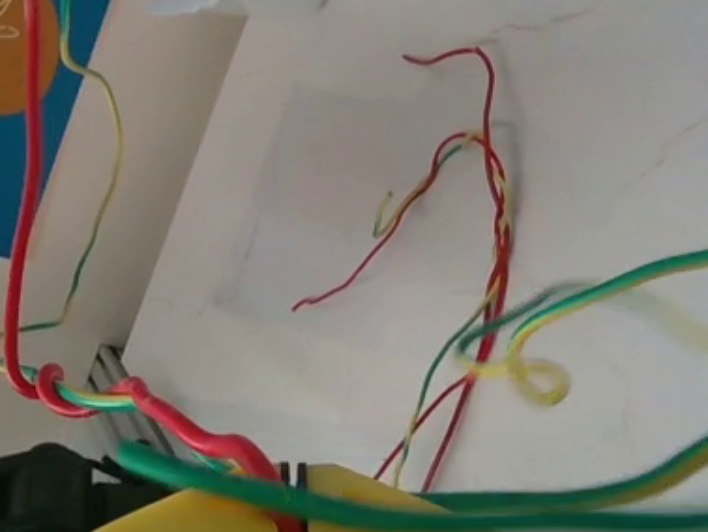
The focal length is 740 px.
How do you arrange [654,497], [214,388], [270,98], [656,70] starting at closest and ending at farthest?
[654,497] → [656,70] → [214,388] → [270,98]

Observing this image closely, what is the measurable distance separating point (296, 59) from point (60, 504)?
0.425m

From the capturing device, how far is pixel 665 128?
1.152 feet

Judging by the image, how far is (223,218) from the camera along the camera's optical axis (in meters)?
0.708

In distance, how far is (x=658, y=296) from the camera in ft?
1.095

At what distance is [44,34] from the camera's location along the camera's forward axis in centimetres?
75.7

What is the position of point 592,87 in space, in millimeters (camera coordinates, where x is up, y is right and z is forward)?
(94, 124, 390)

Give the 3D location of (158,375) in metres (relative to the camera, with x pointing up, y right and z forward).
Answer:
(-0.111, -0.199, 0.738)

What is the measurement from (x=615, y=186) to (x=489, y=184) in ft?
0.268

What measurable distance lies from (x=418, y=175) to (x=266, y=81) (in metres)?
0.282

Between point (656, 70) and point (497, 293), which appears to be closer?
point (656, 70)

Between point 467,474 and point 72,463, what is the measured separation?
0.343 metres

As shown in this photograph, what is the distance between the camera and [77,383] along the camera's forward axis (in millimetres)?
888

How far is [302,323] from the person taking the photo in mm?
552

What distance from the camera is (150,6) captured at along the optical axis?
2.354 feet

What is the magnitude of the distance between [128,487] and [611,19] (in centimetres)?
50.5

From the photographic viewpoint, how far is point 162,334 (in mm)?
756

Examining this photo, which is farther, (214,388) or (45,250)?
(45,250)

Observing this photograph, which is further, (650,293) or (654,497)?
(650,293)

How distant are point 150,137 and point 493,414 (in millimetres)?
600

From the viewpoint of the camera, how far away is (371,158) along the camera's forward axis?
533 millimetres

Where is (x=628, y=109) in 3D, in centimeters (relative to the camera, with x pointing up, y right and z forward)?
(7.7, 13.4, 36.9)

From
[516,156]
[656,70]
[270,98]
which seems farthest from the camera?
[270,98]
